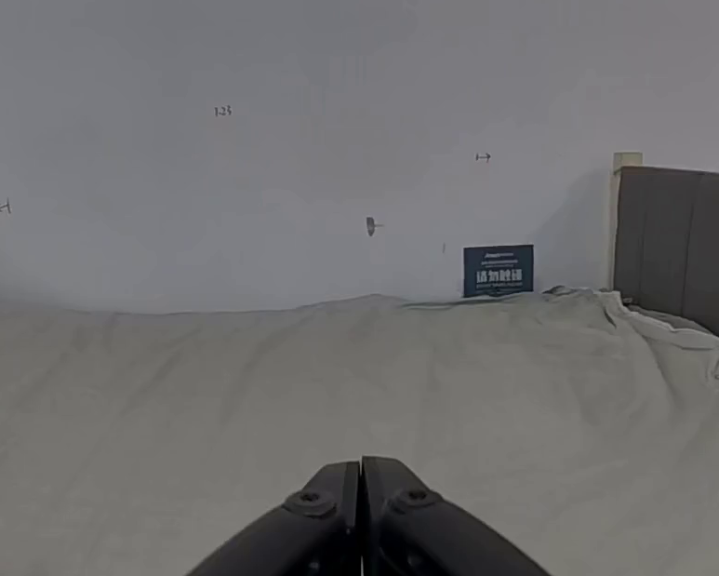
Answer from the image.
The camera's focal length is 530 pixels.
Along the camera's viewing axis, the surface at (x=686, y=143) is 1184 mm out.
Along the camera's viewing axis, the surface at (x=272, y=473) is 568 mm out.
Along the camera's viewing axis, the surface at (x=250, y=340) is 989 mm out.
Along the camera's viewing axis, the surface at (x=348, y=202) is 1215 mm out.
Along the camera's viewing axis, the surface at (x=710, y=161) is 1194 mm out.
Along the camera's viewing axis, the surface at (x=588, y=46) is 1124 mm out.
